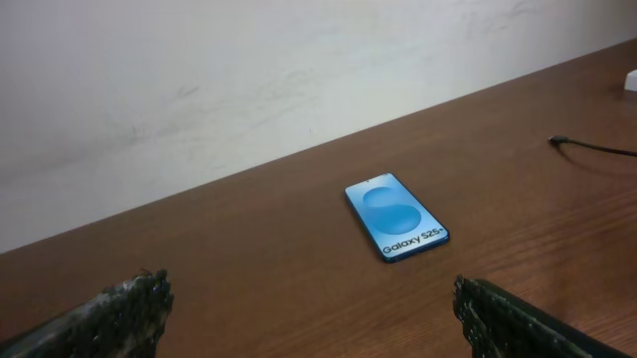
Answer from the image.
<question>Is the spot at (478, 220) further away from the camera than the spot at (502, 119)?</question>
<answer>No</answer>
<question>Is the spot at (70, 278) further away from the camera than the spot at (71, 315)?</question>
<answer>Yes</answer>
<question>Is the spot at (116, 38) further away from the camera than the spot at (542, 189)?</question>
<answer>Yes</answer>
<question>how far is it the spot at (71, 315) to the spot at (116, 38)
(Unit: cm) Round it. Number only.</question>
<answer>55</answer>
